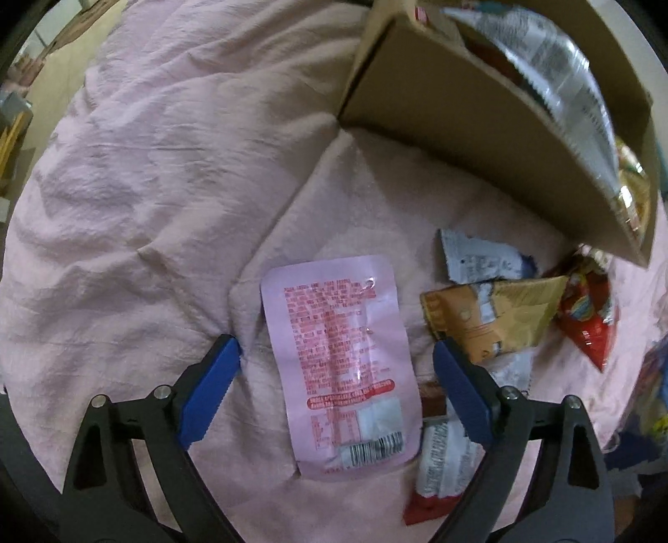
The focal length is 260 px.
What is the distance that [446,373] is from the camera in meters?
0.090

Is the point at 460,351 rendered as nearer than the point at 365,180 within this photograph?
Yes

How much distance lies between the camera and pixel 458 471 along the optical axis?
9.4 cm

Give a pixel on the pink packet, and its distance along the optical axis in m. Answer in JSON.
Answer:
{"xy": [340, 359], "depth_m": 0.104}

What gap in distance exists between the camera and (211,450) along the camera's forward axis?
0.281ft

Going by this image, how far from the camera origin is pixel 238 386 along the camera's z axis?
0.312ft

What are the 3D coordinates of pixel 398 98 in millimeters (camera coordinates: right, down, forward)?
(23, -61, 76)

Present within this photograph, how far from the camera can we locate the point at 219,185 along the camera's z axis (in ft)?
0.307

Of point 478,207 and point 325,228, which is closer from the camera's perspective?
point 325,228

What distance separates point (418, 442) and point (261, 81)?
7.72 inches

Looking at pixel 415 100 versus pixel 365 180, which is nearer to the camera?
pixel 415 100

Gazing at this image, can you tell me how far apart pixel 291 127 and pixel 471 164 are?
3.74 inches

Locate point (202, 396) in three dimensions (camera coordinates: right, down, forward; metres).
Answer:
(-0.044, 0.042, 0.069)

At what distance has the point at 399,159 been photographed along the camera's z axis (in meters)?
0.120

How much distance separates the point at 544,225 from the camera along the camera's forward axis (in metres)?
0.148

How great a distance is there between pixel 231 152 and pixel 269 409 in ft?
0.362

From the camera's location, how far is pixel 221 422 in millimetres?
90

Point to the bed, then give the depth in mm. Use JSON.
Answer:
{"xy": [133, 187], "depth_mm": 85}

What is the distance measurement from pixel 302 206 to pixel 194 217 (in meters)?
0.045
